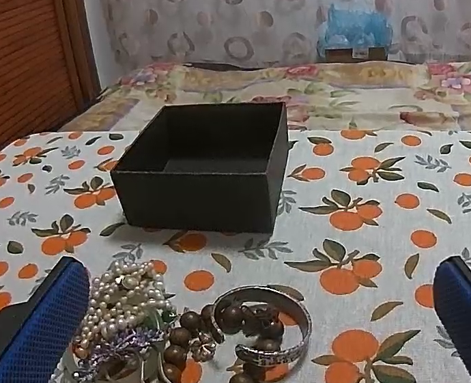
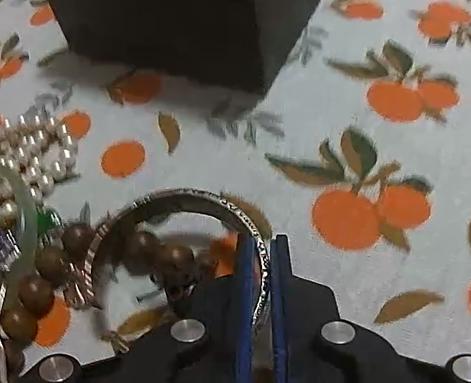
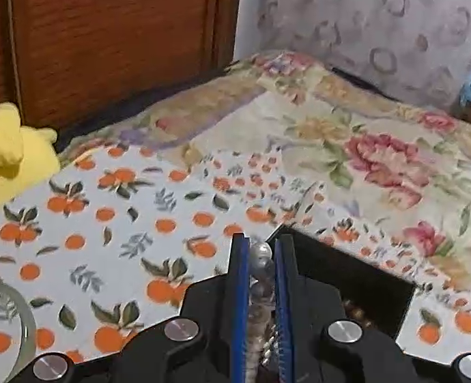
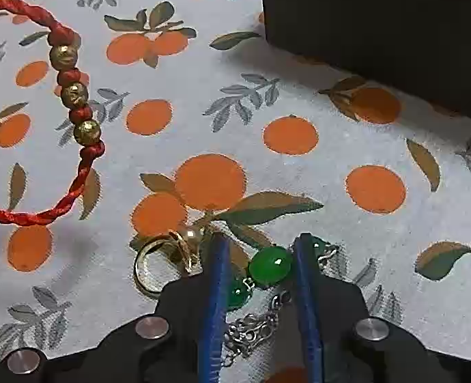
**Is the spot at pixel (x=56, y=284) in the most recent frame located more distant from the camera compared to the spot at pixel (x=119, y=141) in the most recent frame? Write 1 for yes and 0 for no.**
0

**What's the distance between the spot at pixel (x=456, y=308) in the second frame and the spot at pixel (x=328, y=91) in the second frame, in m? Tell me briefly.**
Somewhere around 0.112 meters.

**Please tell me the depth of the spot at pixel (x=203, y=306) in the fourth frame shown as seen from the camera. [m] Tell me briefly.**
0.092 meters.

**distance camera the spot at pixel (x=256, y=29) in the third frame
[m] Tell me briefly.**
Estimated at 2.321 meters.

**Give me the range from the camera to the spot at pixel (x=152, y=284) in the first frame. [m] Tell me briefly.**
Estimated at 0.299 meters.

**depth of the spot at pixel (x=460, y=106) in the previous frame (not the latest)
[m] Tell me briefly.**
1.763 meters.

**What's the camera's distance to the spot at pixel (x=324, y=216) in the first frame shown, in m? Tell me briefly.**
0.342 meters.

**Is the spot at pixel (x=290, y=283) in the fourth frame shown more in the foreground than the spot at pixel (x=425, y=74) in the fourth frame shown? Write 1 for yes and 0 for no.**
1

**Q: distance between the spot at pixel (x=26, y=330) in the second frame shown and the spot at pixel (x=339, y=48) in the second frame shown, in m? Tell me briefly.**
About 0.194 meters apart.

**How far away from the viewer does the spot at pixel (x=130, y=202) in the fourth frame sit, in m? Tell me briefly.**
About 0.154 meters from the camera.

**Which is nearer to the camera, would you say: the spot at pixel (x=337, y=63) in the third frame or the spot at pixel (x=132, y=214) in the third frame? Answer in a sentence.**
That's the spot at pixel (x=132, y=214) in the third frame.

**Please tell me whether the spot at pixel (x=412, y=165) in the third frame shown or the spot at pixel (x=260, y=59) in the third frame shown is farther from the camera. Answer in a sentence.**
The spot at pixel (x=260, y=59) in the third frame shown sits farther back.

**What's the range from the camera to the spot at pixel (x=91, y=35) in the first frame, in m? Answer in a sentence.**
It's 2.233 meters away.

